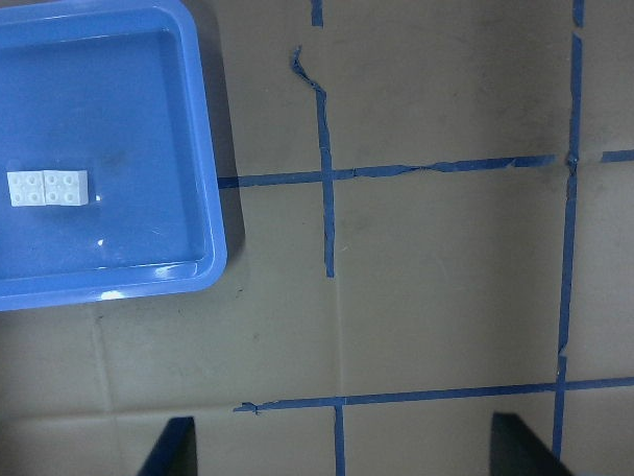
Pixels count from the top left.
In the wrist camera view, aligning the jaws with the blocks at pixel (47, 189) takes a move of 25.2cm left and 8.8cm up.
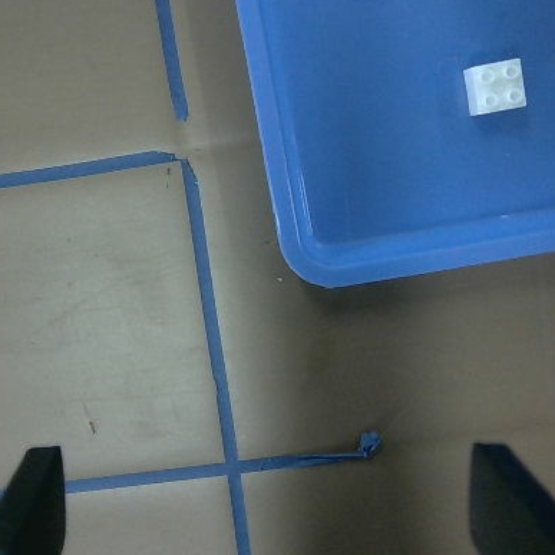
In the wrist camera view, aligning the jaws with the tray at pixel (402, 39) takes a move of 11.6cm right and 14.6cm up.
